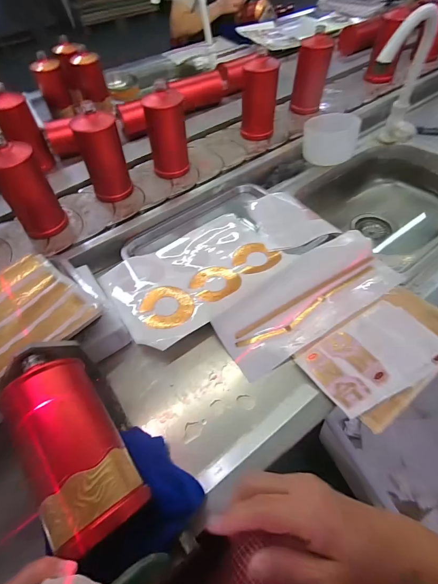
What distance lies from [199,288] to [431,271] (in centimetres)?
39.5

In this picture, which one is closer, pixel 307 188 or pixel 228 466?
pixel 228 466

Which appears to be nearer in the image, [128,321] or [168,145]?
[128,321]

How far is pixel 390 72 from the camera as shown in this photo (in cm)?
98.3

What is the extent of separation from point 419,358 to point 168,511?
1.195ft

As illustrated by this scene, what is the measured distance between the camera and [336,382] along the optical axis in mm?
411

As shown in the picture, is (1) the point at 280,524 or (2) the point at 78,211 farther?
(2) the point at 78,211

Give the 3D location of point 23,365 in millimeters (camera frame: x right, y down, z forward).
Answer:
(-220, 82, 324)

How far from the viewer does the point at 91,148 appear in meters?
0.562

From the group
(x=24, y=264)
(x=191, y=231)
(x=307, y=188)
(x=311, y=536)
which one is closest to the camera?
(x=311, y=536)

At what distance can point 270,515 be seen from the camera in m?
0.221

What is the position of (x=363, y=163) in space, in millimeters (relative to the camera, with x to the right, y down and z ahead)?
(360, -325, 762)

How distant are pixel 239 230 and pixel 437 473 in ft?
2.881

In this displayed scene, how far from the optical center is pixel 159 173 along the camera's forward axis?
70.2 cm

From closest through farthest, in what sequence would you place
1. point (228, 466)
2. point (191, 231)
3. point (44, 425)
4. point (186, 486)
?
point (44, 425) → point (186, 486) → point (228, 466) → point (191, 231)

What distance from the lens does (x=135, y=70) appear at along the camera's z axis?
4.027 feet

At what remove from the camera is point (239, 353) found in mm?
448

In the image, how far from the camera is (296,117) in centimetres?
87.0

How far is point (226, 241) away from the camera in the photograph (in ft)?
2.028

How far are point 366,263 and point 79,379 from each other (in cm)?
48.4

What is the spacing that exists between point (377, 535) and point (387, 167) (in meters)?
0.871

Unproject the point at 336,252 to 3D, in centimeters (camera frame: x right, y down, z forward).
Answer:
(20.5, -7.0, 53.7)

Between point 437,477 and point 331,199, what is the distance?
81.0 centimetres
